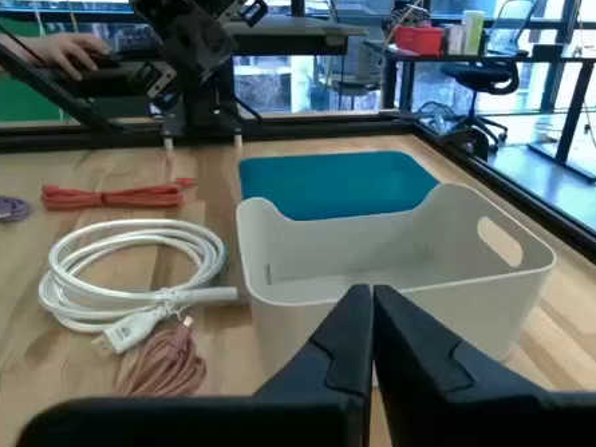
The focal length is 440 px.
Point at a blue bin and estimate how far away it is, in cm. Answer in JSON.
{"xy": [322, 186], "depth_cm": 47.9}
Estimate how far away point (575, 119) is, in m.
3.064
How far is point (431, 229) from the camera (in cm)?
38.2
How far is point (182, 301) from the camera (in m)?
0.321
